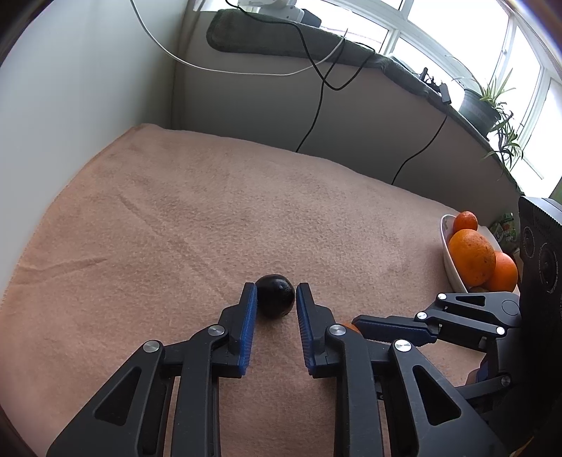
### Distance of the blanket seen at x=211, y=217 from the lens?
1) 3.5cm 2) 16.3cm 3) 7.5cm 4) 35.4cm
2)

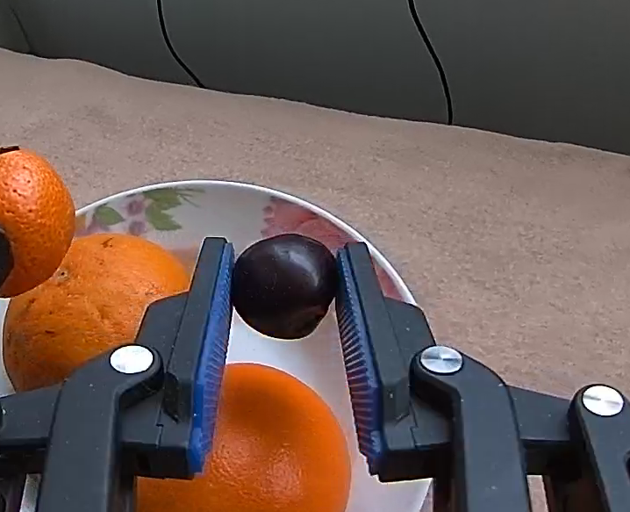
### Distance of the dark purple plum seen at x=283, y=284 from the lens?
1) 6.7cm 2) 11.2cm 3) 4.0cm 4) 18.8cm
2)

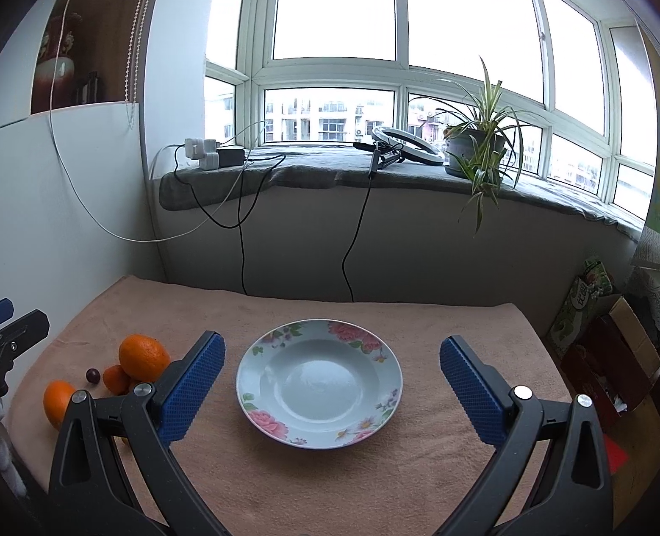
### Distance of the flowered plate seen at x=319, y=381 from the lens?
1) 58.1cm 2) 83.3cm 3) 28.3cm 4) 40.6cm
3)

